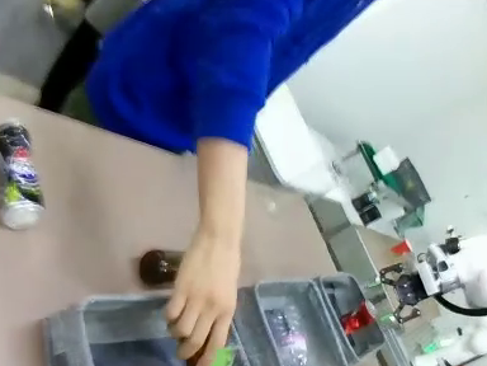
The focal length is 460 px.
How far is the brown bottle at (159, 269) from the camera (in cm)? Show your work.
Physical size ≈ 5.5 cm
Endpoints: (158, 286), (162, 250)
Size in pixels = √((162 − 158)² + (286 − 250)²) = 36 px
Distance = focal length × physical size ÷ size in pixels = 460 × 5.5 ÷ 36 = 70.3 cm
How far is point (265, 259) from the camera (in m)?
1.06
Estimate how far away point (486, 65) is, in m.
3.19
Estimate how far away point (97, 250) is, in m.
0.62
